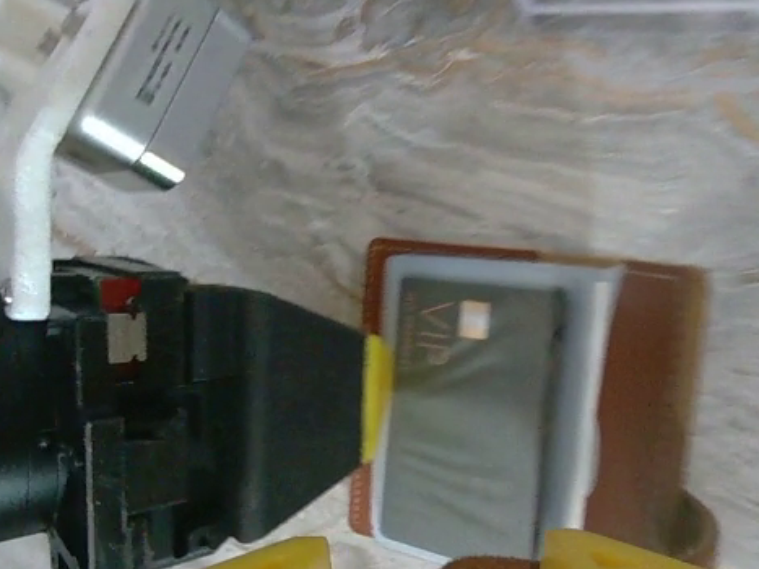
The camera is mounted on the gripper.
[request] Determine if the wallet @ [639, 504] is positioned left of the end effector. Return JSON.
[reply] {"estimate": false}
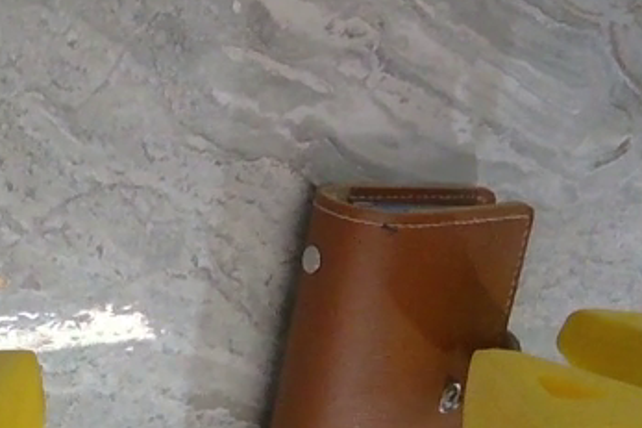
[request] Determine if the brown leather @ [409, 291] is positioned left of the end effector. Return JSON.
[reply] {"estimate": false}
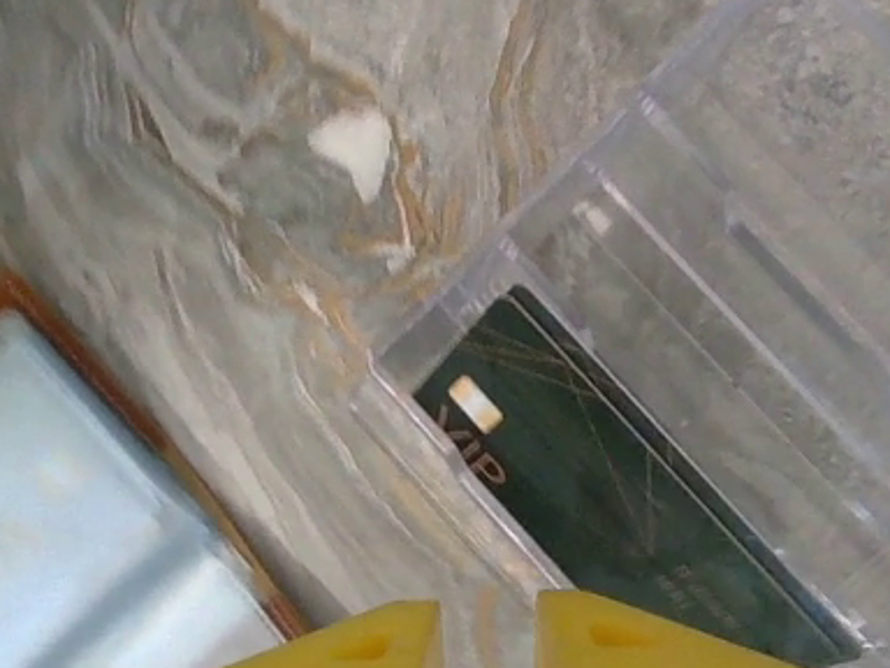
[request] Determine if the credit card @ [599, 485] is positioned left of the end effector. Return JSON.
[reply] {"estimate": false}
